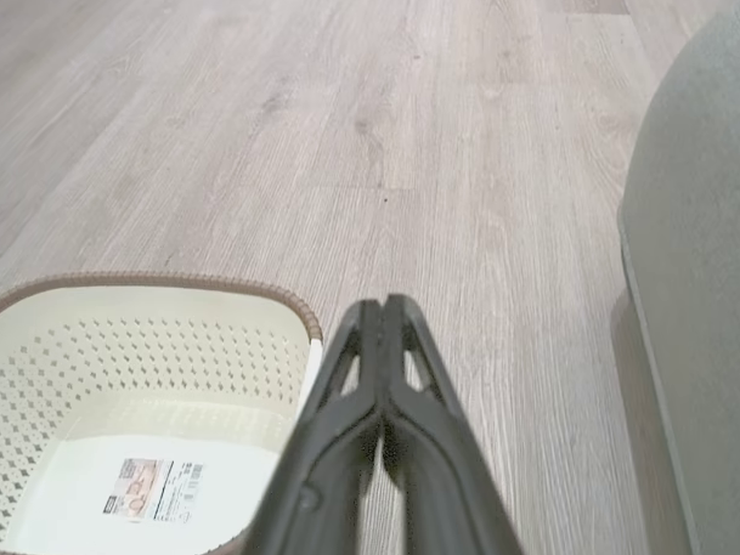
[INFO] the sticker at pixel 153,496 len: 7.6 cm
[INFO] the sticker at pixel 153,496 span across: 5.0 cm
[INFO] the sticker at pixel 153,496 range from camera: 52.6 cm
